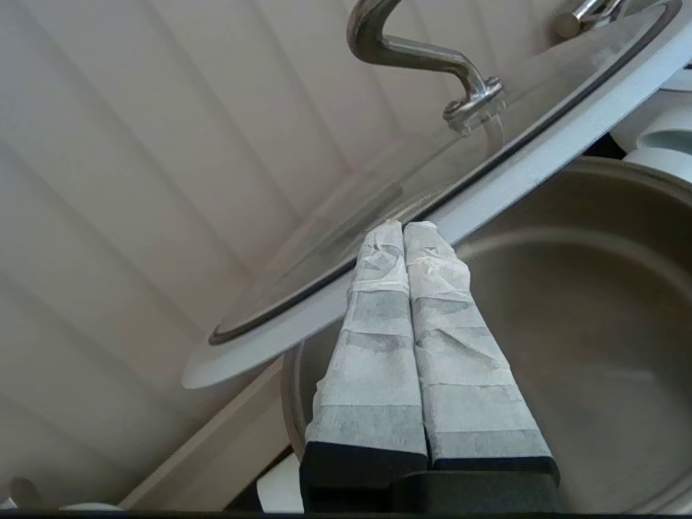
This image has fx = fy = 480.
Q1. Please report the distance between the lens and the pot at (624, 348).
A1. Approx. 366 millimetres

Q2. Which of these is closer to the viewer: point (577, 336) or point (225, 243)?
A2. Point (577, 336)

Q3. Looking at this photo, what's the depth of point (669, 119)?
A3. Approx. 391 millimetres

